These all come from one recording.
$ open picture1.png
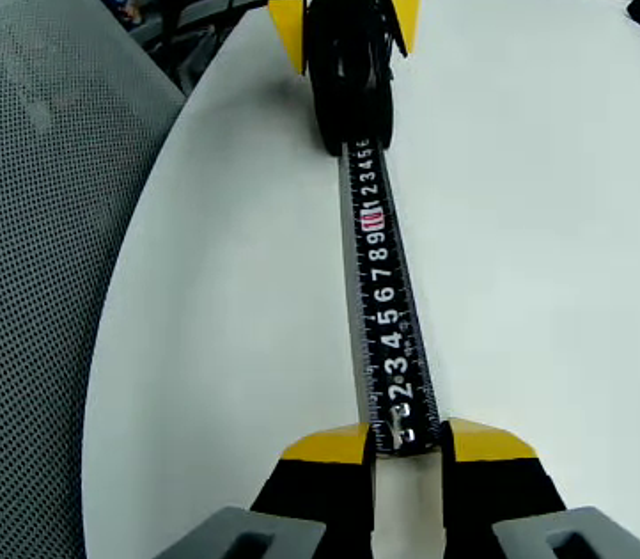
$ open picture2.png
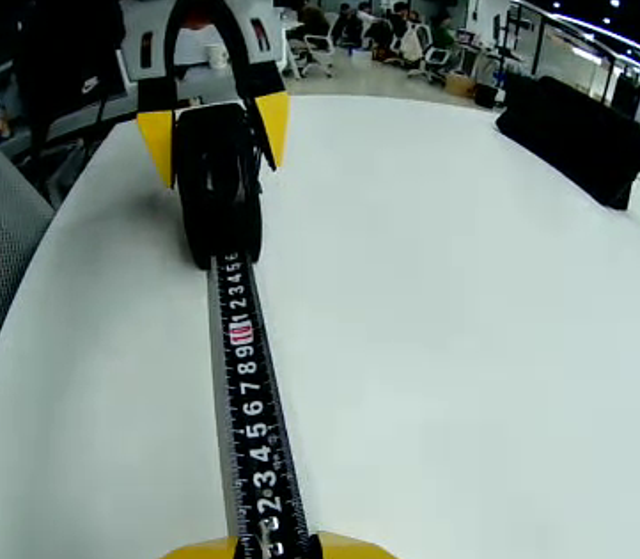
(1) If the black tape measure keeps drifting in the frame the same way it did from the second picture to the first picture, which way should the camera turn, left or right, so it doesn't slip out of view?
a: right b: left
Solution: a
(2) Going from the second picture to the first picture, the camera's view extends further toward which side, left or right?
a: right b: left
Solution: b
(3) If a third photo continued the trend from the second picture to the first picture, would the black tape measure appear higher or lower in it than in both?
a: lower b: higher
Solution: b
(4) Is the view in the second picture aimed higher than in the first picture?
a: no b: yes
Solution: b
